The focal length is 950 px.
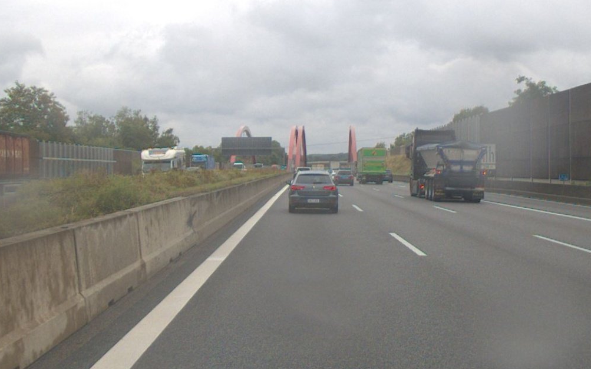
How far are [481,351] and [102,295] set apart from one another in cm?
399

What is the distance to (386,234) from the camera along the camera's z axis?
22561 mm

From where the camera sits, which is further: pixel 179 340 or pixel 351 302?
pixel 351 302

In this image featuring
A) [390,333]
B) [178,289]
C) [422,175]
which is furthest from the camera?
[422,175]

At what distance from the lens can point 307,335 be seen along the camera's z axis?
8.81 meters

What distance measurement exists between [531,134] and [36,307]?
6239cm

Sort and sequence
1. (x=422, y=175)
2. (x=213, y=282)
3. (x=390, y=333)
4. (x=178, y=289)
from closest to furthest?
(x=390, y=333)
(x=178, y=289)
(x=213, y=282)
(x=422, y=175)

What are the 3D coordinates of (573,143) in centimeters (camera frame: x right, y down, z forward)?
(1659, -234, 5626)

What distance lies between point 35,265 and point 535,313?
540cm

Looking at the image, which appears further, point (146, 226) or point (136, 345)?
point (146, 226)

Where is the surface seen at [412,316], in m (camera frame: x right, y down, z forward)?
(1.22, 1.32, 9.99)

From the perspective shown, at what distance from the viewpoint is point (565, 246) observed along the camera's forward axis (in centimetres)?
1958

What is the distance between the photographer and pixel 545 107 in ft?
207

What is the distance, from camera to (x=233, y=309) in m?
10.6

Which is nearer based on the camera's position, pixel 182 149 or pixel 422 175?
pixel 422 175

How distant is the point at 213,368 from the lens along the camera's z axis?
292 inches

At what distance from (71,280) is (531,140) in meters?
61.3

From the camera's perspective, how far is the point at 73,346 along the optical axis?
8211mm

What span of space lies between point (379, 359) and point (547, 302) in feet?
13.4

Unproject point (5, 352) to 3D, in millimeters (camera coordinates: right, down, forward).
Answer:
(-2000, 1106, 6635)

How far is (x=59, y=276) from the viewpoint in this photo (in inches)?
333

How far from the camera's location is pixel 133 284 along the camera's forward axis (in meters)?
11.5

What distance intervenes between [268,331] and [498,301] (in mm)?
3376
